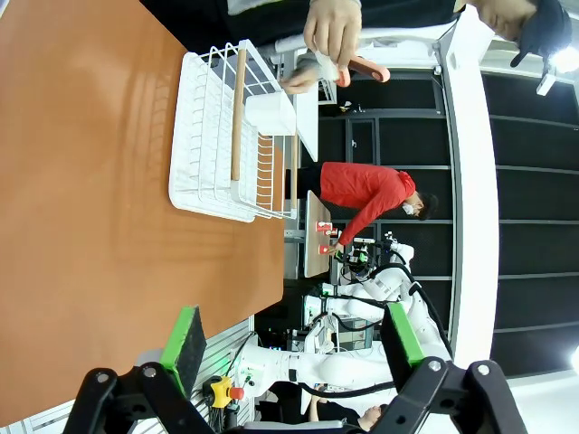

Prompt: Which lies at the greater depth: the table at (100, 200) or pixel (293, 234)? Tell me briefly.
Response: It's pixel (293, 234).

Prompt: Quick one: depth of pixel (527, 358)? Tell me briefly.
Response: Maybe 3.69 m.

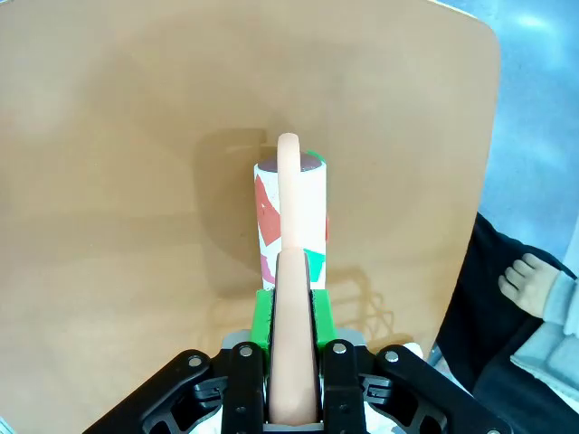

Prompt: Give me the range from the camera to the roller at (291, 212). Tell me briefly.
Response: Around 0.15 m.

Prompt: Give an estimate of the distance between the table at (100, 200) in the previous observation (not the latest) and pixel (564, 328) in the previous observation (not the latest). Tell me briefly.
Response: ~5.67 m

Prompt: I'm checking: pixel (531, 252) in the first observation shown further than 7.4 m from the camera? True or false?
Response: false

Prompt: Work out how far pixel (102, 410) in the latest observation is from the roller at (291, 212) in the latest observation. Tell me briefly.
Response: Close to 0.32 m.

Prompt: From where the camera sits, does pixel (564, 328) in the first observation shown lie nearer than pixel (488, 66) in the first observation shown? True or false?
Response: true

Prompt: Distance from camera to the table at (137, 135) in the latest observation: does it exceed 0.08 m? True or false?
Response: true

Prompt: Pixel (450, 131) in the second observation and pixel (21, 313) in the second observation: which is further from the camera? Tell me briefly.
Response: Pixel (450, 131) in the second observation is more distant.

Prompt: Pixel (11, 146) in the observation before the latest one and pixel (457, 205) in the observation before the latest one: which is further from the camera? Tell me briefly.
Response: Pixel (457, 205) in the observation before the latest one, I'd say.

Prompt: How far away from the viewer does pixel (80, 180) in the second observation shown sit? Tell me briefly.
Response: It's 0.18 m away.

